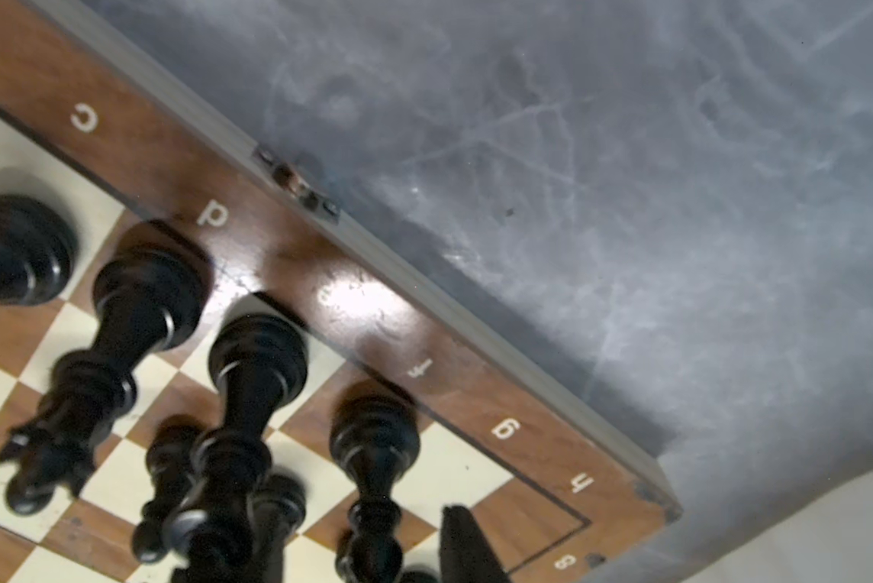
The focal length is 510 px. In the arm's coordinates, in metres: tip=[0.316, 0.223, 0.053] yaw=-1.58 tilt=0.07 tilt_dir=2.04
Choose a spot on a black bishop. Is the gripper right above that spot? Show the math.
Black bishop: at (375, 432)
Spot straight below the gripper: (356, 517)
Gap right in the picture ≈ 0.003 m
Gap up in the picture ≈ 0.005 m
Picture right, in the arm's axes = (cos(yaw), sin(yaw)) = (cos(-1.58), sin(-1.58)) = (-0.009, -1.000)
Picture up, in the arm's axes = (-sin(yaw), cos(yaw)) = (1.000, -0.009)
Move = gap right × picture right + gap up × picture up = 0.003 × (-0.009, -1.000) + 0.005 × (1.000, -0.009) = (0.005, -0.003) m
Target = tip + move = (0.316, 0.223) + (0.005, -0.003) = (0.321, 0.220) m
Distance to move = √(0.005² + (-0.003)²) = 0.006 m
Lined up (within 0.02 m)? 0.006 < 0.02, so yes
